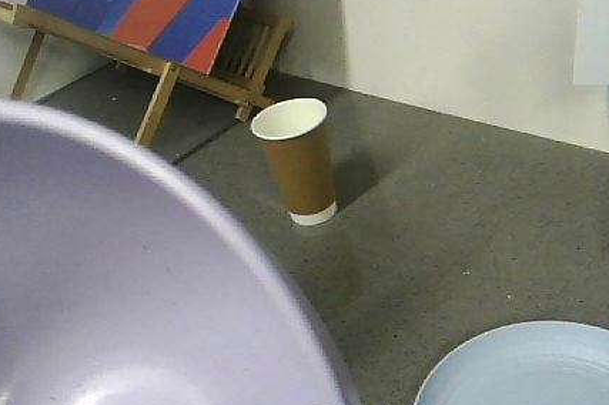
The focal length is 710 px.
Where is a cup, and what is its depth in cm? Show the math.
Location: (291, 134)
Edges: (286, 99), (300, 224)
Size in the image = sqrt((300 - 286)^2 + (224 - 99)^2) = 126 px
True size: about 14.6 cm
Distance = focal length * true size / size in the image = 710 * 14.6 / 126 = 82.3 cm
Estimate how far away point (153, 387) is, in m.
0.164
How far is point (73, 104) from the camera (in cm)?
125.6
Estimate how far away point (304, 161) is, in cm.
79.2
